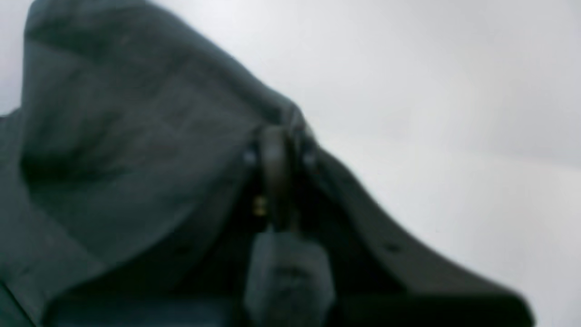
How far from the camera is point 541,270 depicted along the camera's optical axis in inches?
4.66

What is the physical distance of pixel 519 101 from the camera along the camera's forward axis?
0.112m

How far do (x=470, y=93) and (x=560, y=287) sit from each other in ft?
0.346

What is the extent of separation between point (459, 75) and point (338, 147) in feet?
0.212

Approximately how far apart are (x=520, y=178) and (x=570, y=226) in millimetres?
35

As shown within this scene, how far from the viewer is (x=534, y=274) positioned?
0.390ft

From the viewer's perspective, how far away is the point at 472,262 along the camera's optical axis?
0.120m

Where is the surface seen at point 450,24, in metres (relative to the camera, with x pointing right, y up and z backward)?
(0.073, 0.064, -0.113)

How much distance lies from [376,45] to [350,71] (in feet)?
0.054

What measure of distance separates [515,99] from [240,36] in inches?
5.14

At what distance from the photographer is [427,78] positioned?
116 millimetres

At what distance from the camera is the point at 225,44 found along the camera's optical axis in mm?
119

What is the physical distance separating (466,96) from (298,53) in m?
0.080

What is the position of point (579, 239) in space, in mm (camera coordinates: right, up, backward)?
(138, -36, -116)

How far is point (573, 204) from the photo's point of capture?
11.5 centimetres

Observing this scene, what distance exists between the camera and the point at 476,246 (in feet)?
0.391

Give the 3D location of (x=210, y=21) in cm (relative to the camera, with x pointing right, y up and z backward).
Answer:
(-3.9, 6.9, -11.9)

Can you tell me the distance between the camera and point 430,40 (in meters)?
0.114
